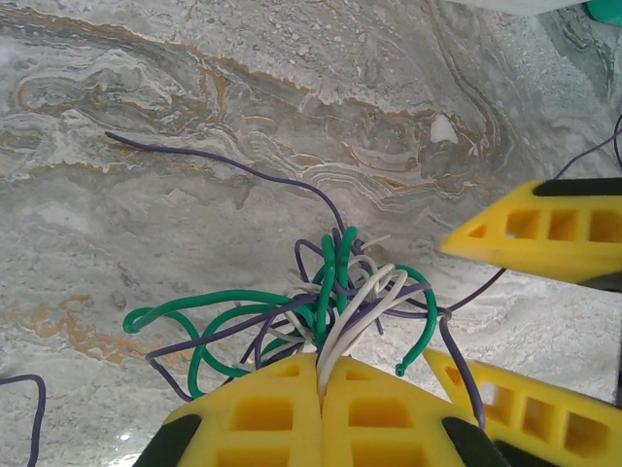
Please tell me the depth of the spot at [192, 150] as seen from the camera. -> Its depth is about 16.6 centimetres.
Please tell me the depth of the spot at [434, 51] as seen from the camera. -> Its depth is about 22.9 centimetres.
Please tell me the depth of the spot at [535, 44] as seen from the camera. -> Its depth is about 27.1 centimetres.
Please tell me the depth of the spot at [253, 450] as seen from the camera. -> Its depth is about 5.8 centimetres.
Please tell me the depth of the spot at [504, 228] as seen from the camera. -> Its depth is about 13.3 centimetres.
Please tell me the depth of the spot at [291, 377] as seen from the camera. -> Its depth is about 7.9 centimetres.
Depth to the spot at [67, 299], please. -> Somewhere near 14.4 centimetres.
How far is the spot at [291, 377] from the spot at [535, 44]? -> Looks like 30.2 centimetres.
